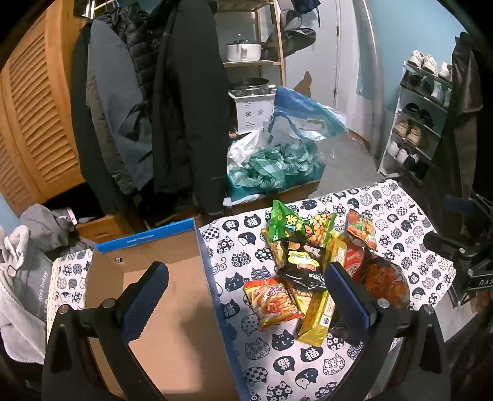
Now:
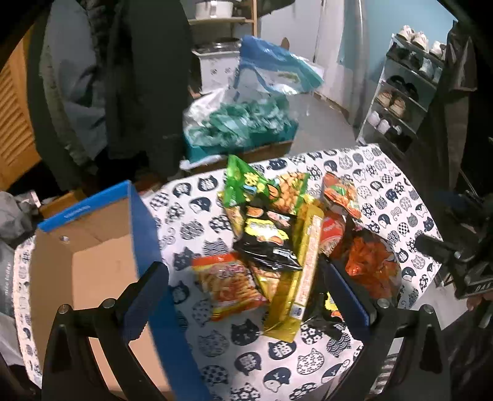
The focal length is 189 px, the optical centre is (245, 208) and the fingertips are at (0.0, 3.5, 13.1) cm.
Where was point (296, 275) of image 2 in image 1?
[325, 293]
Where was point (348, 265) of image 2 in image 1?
[365, 286]
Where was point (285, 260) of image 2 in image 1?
[317, 282]
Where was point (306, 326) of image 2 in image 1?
[331, 336]
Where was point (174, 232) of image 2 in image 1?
[225, 261]
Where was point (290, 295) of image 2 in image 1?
[320, 309]
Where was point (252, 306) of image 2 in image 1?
[291, 318]
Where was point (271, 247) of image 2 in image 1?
[307, 273]
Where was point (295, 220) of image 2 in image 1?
[324, 251]
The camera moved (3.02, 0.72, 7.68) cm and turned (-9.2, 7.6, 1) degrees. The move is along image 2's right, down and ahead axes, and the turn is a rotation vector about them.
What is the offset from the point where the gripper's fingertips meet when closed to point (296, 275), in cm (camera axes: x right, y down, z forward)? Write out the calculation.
Same point in image 1: (325, 293)
Lens distortion: too large to triangulate
Depth by eye ~ 22.2 cm
Right of the camera ~ 6.5 cm
Down from the camera ~ 8.5 cm
Offset = (right, down, depth) - fingertips = (6.5, 8.5, 22.2) - (0.0, 3.5, 13.1) = (6.5, 5.0, 9.1) cm
Would the fingertips close on that exact spot? no
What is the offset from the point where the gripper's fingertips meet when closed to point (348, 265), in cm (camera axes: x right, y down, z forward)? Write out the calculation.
Same point in image 1: (365, 286)
Lens distortion: too large to triangulate
Depth by eye ~ 21.0 cm
Right of the camera ~ 13.3 cm
Down from the camera ~ 7.4 cm
Offset = (right, down, depth) - fingertips = (13.3, 7.4, 21.0) - (0.0, 3.5, 13.1) = (13.3, 3.9, 7.9) cm
Would the fingertips close on that exact spot? no
